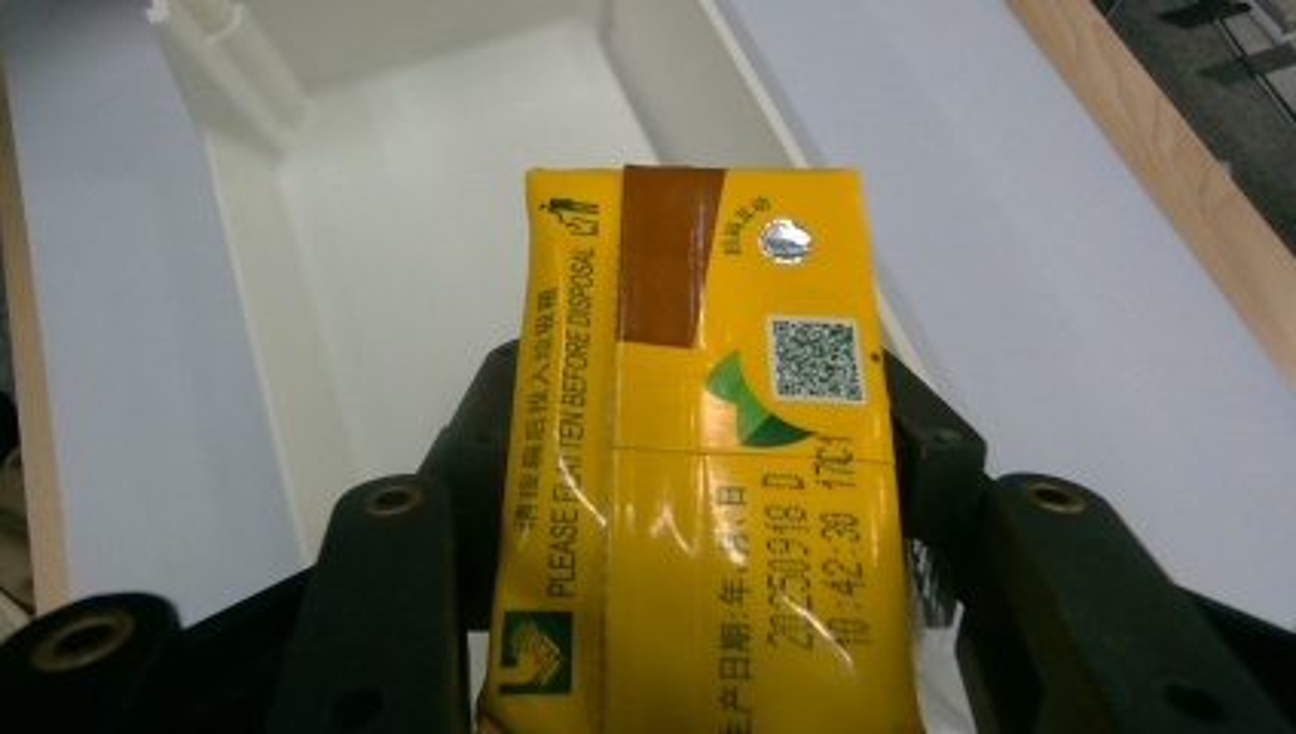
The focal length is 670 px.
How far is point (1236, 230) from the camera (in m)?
0.34
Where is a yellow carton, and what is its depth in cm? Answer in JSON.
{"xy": [698, 591], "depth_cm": 7.1}
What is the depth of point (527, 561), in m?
0.07
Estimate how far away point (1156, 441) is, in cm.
27.7
